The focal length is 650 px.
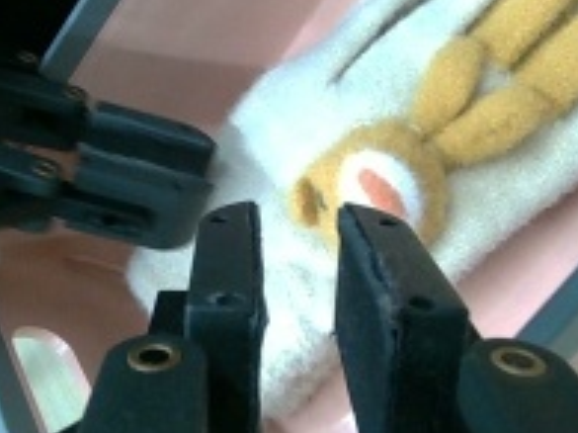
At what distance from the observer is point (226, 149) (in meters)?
0.222

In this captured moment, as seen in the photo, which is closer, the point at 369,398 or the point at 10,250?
the point at 369,398

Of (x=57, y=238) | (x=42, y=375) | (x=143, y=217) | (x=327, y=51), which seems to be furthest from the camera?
(x=57, y=238)

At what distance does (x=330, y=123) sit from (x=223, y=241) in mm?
110

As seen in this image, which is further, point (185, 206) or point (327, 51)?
point (327, 51)

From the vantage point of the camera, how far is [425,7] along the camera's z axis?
203mm

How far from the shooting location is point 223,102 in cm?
27.7

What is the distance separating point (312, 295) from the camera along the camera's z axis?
19.0 cm

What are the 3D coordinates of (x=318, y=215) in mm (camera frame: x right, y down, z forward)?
(8, 0, 181)

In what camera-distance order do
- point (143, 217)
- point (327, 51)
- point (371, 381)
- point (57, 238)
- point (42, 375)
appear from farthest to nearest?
point (57, 238)
point (42, 375)
point (327, 51)
point (143, 217)
point (371, 381)

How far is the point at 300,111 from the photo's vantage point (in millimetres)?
203

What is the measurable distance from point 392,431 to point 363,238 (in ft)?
0.096

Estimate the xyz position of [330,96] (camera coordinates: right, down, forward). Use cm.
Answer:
(1.2, -3.7, 19.9)

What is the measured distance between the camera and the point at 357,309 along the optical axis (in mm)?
93

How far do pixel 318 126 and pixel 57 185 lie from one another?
0.258 ft

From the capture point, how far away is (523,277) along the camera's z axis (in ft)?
0.640

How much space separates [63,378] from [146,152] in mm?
95

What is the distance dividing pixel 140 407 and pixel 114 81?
0.201 metres

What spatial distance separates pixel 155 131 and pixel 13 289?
9.4 cm

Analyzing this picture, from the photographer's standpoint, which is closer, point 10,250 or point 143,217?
point 143,217

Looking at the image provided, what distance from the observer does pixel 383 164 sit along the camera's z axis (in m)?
0.172

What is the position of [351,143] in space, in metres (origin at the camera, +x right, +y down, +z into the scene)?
(0.017, -0.020, 0.181)

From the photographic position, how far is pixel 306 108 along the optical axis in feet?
0.661
